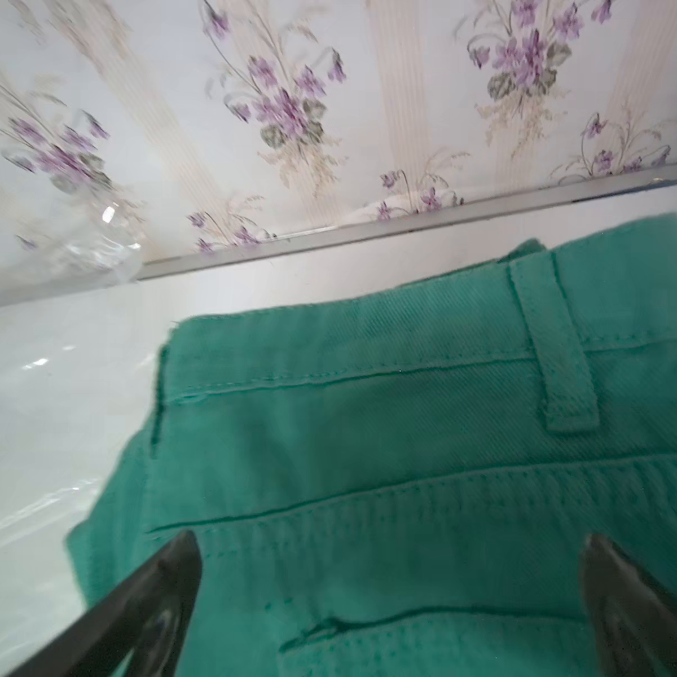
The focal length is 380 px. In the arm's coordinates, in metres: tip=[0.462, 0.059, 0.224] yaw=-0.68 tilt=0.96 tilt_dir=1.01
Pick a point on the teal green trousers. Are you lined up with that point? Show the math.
Teal green trousers: at (342, 400)
Going straight down, the gripper lands at: (432, 553)
Offset right in the image ≈ -0.023 m
Offset up in the image ≈ 0.051 m
Image right, in the arm's axes = (cos(yaw), sin(yaw)) = (cos(-0.68), sin(-0.68)) = (0.778, -0.629)
Image up, in the arm's axes = (-sin(yaw), cos(yaw)) = (0.629, 0.778)
Move = offset right * image right + offset up * image up = -0.023 * (0.778, -0.629) + 0.051 * (0.629, 0.778) = (0.014, 0.054) m
Goal = tip + move = (0.462, 0.059) + (0.014, 0.054) = (0.476, 0.113) m
Distance to move = sqrt(0.014^2 + 0.054^2) = 0.056 m
Lined up (within 0.02 m)? 0.056 >= 0.02, so no
